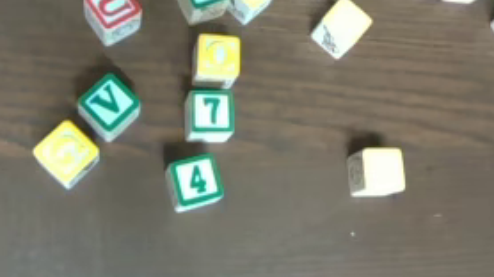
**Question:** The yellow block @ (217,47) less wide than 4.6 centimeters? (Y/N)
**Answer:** Y

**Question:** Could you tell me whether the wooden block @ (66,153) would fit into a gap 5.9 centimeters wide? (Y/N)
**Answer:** Y

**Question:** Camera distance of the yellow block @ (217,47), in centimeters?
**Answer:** 40.7

